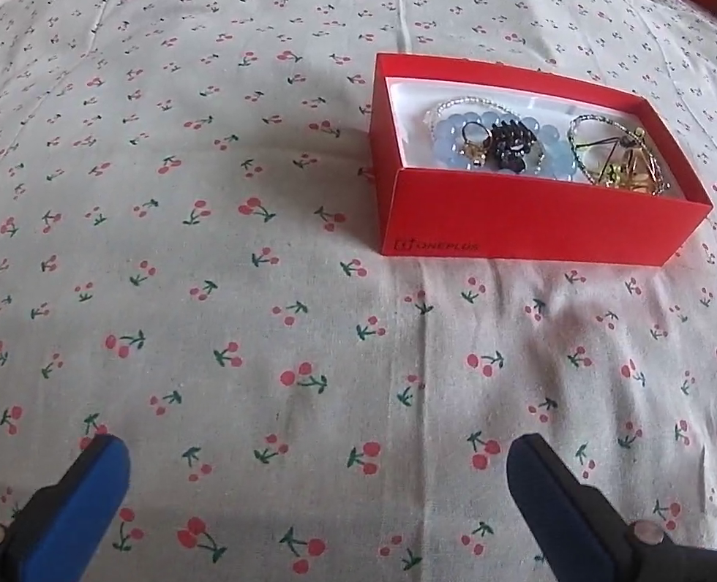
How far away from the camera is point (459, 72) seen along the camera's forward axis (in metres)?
0.22

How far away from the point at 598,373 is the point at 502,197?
9.2 centimetres

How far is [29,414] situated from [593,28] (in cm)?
54.4

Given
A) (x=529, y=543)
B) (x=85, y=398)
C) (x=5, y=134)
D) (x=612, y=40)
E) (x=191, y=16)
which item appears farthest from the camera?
(x=612, y=40)

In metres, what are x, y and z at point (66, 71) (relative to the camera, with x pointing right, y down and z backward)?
(-0.257, -0.205, -0.309)

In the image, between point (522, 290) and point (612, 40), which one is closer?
point (522, 290)

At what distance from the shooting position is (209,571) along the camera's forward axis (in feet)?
0.42

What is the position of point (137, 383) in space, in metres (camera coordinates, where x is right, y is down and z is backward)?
(-0.091, 0.038, -0.167)

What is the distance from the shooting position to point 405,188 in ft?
0.57

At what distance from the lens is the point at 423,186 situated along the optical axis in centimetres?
17.5

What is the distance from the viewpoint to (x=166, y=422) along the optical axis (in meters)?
0.16

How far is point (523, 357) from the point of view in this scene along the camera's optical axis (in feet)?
0.63

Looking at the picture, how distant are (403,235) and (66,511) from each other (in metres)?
0.17

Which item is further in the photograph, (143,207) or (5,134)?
(5,134)

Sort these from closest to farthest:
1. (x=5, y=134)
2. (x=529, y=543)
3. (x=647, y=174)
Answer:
(x=529, y=543), (x=647, y=174), (x=5, y=134)

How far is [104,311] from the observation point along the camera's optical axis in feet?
0.60

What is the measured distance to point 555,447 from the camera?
0.541ft

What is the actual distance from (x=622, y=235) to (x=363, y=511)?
180 mm

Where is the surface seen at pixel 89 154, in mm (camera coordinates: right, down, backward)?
(-165, -88, -236)

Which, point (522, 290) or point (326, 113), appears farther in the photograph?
point (326, 113)

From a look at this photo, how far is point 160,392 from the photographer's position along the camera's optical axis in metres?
0.17

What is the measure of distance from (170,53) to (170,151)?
12.3cm
